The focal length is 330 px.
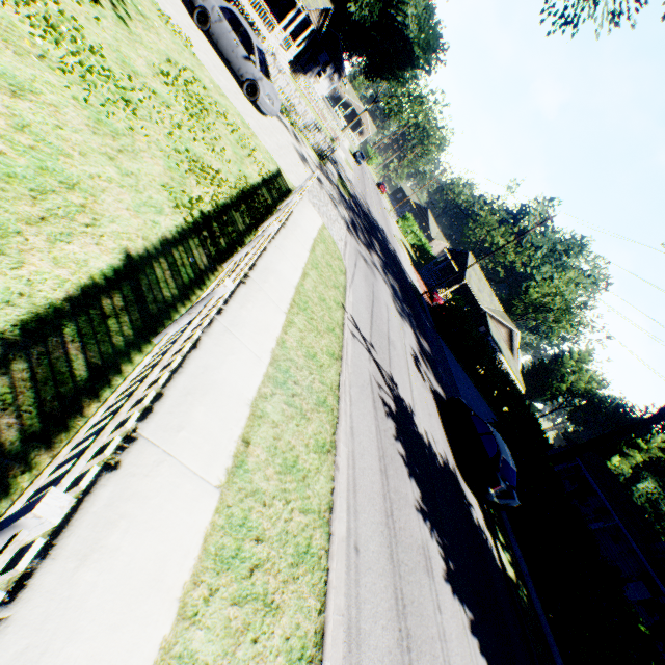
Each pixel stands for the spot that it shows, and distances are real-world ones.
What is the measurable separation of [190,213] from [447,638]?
9.08 meters

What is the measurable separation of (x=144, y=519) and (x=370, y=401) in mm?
6379

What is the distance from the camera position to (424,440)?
10.8 m

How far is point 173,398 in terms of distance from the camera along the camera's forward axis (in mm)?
3770

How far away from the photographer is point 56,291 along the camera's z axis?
11.1 ft

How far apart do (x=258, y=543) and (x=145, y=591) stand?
4.19ft

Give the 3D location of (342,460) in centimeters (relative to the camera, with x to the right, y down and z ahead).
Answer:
(18, 240, 621)

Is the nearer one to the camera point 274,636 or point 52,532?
point 52,532

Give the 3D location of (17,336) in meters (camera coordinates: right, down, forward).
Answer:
(-2.76, 0.03, 2.91)

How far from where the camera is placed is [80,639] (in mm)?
2242

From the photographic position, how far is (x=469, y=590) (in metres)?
7.84

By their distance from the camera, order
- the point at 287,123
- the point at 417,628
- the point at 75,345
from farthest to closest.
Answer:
the point at 287,123 > the point at 417,628 > the point at 75,345

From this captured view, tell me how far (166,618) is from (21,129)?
5532 millimetres

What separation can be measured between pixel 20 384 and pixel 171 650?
8.07ft

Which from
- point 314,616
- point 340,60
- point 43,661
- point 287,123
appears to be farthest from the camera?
point 340,60

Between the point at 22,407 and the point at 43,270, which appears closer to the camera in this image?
the point at 22,407

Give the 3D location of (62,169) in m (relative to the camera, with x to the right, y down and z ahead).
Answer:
(-3.44, -2.07, 4.24)

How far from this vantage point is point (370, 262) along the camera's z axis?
1889 centimetres

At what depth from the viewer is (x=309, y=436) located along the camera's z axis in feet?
18.1

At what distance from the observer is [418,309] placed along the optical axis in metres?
25.7

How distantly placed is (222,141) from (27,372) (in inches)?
344

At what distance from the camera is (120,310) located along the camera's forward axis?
3896 millimetres

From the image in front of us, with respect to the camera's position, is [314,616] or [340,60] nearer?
[314,616]
